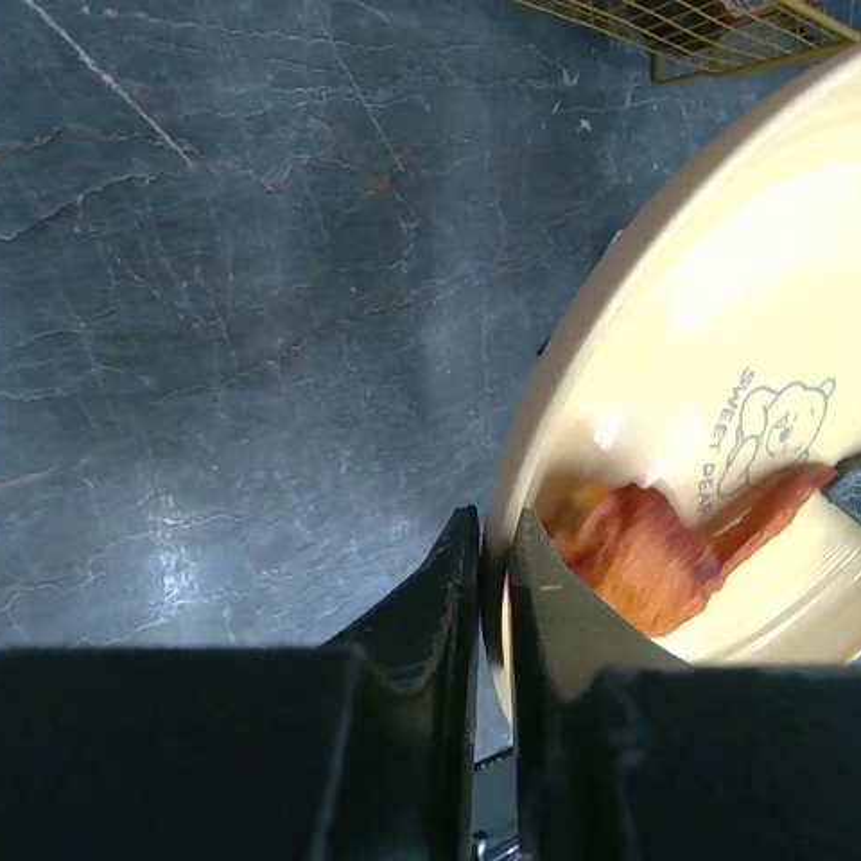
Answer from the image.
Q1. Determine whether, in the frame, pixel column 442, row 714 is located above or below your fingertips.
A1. below

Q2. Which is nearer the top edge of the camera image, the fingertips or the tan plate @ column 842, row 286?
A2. the tan plate @ column 842, row 286

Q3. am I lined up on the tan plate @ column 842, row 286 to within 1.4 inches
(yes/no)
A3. no

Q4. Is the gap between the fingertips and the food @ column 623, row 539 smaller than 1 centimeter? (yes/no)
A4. no

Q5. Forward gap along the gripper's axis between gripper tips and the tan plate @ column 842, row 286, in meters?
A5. about 0.055 meters

